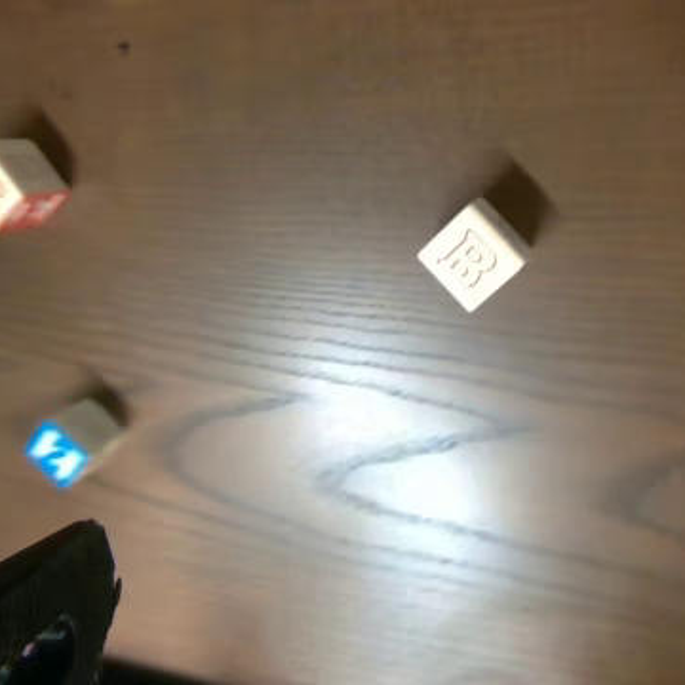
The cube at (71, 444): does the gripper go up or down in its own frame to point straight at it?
down
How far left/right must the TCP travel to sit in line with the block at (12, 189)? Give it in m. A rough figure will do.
left 0.18
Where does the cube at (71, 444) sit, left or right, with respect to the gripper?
left
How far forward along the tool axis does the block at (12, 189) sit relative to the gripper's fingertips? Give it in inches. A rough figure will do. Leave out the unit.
8
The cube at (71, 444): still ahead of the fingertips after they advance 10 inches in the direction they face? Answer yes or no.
No
